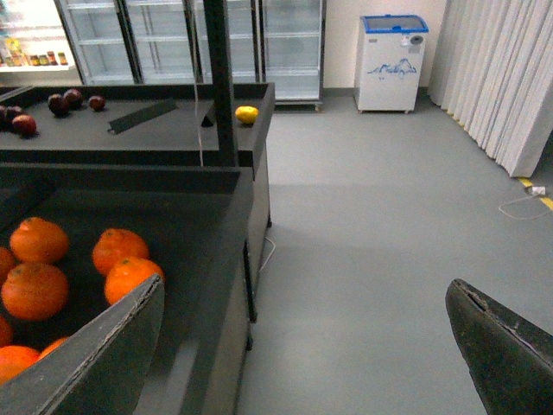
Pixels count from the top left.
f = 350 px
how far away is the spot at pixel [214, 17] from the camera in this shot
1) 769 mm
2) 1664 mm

1

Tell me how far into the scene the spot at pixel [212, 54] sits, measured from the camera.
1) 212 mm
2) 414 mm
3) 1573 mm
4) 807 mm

4

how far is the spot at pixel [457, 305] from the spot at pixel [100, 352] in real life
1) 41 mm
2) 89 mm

2

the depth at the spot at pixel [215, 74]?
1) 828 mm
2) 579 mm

1

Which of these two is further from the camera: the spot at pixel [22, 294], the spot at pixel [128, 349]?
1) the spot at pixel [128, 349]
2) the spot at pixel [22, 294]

2

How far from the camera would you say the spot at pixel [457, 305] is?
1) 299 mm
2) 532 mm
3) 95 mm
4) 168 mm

3

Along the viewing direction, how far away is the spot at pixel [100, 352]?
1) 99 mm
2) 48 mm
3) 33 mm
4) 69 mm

4

